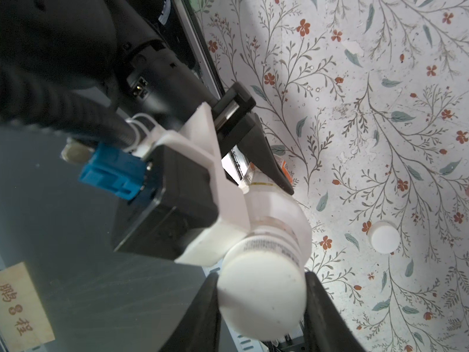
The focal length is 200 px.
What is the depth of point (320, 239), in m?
0.29
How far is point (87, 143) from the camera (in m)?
0.06
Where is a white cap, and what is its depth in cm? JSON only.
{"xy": [384, 237], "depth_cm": 27.5}
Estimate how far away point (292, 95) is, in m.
0.28
